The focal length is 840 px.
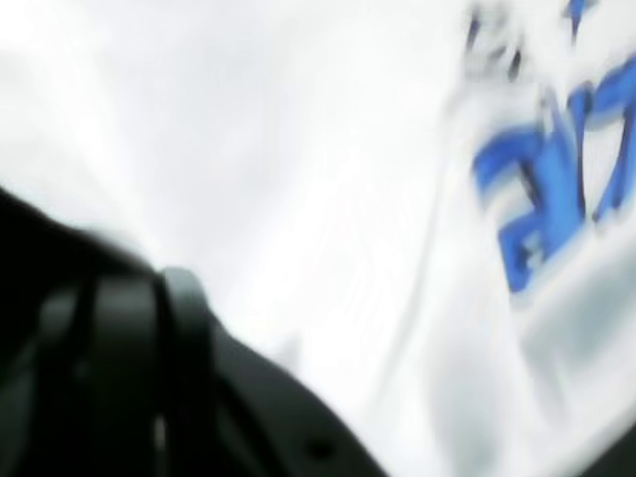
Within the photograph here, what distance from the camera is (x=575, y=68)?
0.296m

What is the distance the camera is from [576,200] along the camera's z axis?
1.077ft

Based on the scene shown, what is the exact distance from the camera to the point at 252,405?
8.6 cm

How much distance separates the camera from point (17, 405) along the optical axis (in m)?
0.084

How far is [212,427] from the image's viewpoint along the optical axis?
88mm
